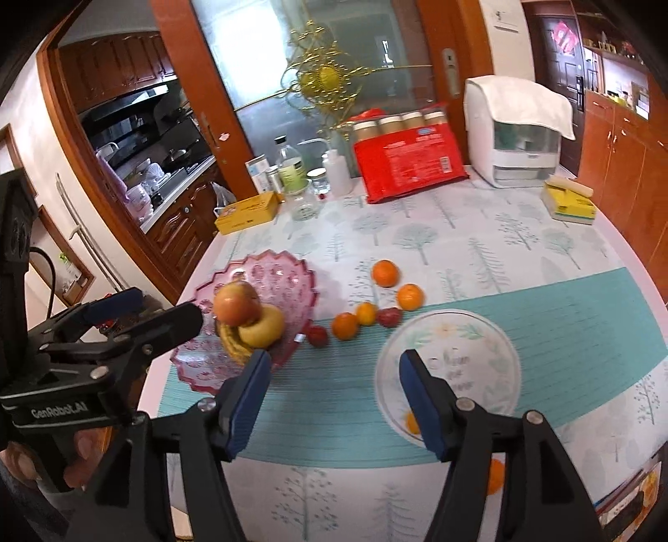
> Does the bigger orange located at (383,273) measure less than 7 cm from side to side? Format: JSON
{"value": true}
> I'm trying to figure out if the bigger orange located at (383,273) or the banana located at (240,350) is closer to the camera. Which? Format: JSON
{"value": "banana"}
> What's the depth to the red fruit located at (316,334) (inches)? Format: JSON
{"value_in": 14.3}
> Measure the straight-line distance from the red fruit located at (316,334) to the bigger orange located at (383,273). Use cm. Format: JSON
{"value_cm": 14.2}
